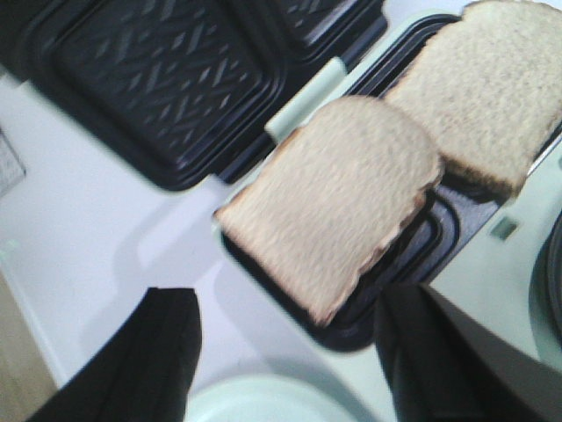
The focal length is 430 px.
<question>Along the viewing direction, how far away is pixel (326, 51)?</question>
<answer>31.6 cm</answer>
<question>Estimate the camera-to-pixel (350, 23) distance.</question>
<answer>31.6 cm</answer>
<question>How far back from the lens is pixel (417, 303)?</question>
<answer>10.1 cm</answer>
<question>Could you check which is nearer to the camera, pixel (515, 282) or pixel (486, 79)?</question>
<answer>pixel (515, 282)</answer>
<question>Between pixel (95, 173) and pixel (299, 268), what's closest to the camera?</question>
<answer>pixel (299, 268)</answer>
